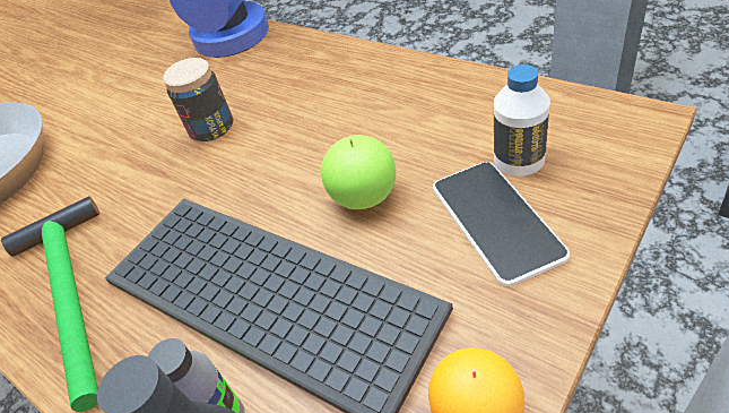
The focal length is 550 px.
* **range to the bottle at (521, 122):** 57cm
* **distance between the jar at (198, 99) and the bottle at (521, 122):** 41cm
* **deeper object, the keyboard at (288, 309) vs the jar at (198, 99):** the jar
